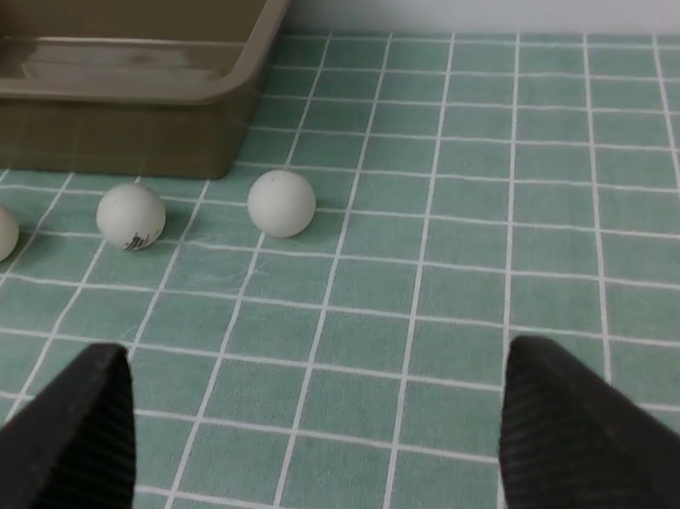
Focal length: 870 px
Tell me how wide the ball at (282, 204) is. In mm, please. 40
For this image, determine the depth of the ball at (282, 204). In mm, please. 500
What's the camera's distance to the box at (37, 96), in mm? 511
